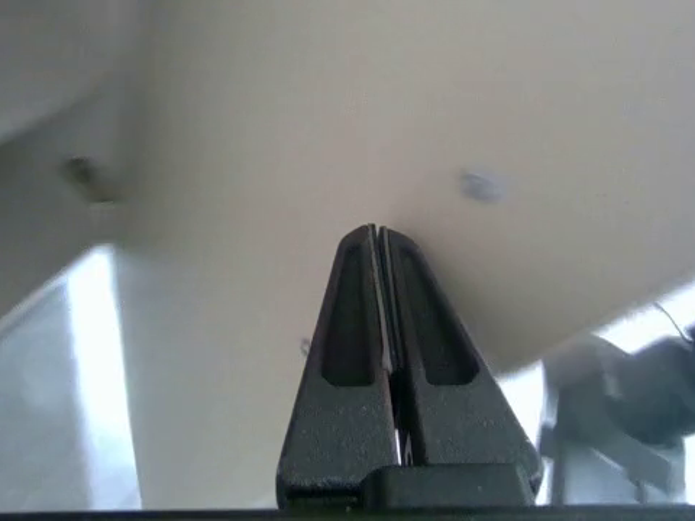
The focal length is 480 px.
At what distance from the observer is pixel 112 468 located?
2.087 feet

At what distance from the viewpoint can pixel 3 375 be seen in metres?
0.633

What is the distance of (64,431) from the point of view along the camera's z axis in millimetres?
629

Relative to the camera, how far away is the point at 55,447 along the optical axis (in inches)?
24.19
